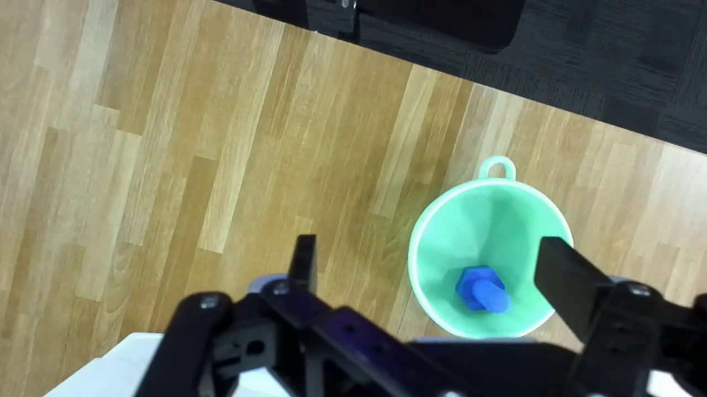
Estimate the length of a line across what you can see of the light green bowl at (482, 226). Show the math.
True size ≈ 15.8 cm
Edges: (431, 318), (550, 200)
Apparent size = √((550 − 431)² + (318 − 200)²) = 168 px
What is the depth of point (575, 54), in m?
1.17
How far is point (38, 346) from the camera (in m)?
0.43
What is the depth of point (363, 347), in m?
0.09
